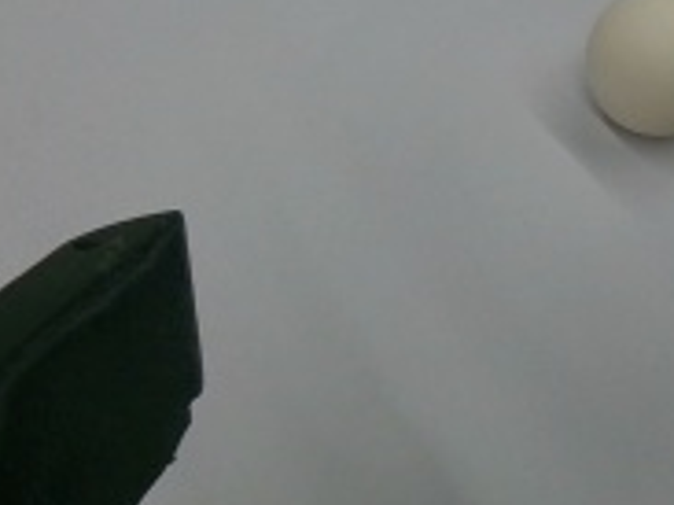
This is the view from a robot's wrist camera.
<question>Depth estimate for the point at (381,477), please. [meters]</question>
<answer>It's roughly 0.163 m from the lens.</answer>
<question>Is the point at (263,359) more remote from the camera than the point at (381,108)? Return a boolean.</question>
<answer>False</answer>
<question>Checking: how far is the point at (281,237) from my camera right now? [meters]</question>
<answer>Depth: 0.192 m.</answer>
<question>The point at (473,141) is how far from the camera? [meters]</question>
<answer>0.204 m.</answer>
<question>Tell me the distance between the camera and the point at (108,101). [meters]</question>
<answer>Depth: 0.215 m.</answer>
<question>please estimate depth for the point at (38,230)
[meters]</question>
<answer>About 0.195 m.</answer>
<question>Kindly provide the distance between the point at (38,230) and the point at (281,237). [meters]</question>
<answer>Roughly 0.053 m in a straight line.</answer>
